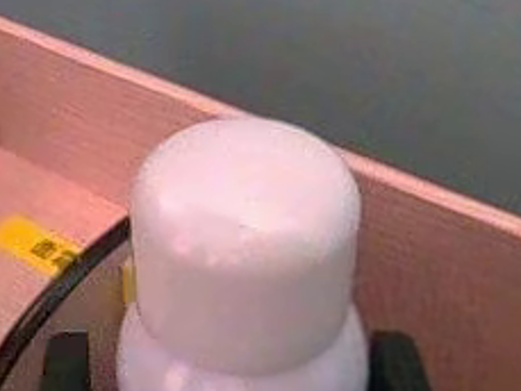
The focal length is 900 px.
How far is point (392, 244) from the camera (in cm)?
22.9
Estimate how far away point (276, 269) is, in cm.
12.5
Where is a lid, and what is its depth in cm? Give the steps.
Location: (244, 208)
Edge pixels: (133, 245), (353, 245)
Size in the image = 353 - 133 = 220 px
Physical size ≈ 3.3 cm
Distance = focal length · physical size / size in the image = 900 · 3.3 / 220 = 13.5 cm
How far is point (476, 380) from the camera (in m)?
0.232
